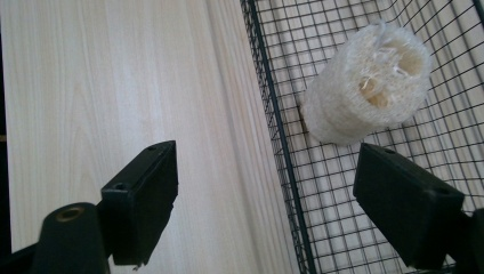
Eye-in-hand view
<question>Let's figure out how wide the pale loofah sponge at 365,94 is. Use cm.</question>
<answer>6 centimetres</answer>
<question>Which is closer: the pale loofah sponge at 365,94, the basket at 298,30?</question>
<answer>the pale loofah sponge</answer>
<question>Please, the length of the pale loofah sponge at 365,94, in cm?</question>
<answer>9 centimetres</answer>
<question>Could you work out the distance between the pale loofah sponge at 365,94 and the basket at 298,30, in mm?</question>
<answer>123 millimetres</answer>
